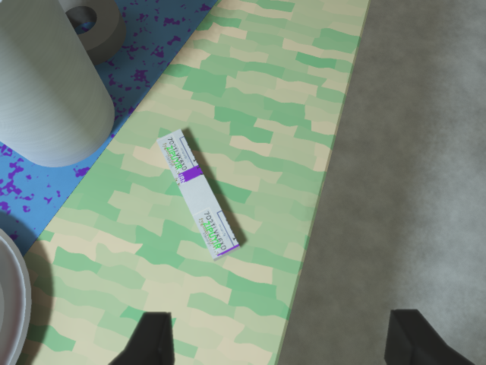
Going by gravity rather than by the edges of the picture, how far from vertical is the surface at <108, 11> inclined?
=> 90 deg
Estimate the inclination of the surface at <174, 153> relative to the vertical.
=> 90 deg
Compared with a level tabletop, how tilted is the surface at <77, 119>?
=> 87 deg
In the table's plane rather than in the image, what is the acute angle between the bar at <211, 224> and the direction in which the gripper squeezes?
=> 64 deg
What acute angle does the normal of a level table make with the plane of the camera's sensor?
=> 68 deg
